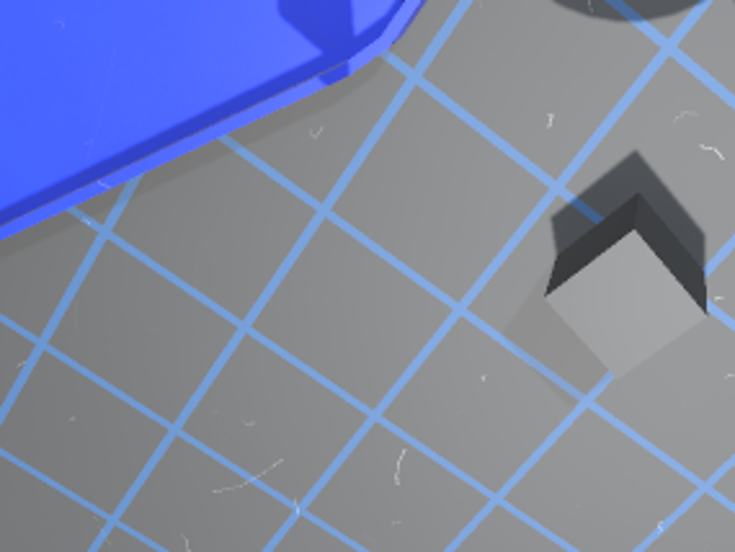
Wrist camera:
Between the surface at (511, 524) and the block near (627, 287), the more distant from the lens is the surface at (511, 524).
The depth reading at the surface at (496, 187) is 23.2 cm.
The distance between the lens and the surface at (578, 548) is 26.2 cm.
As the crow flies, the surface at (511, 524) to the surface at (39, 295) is 12.8 cm.
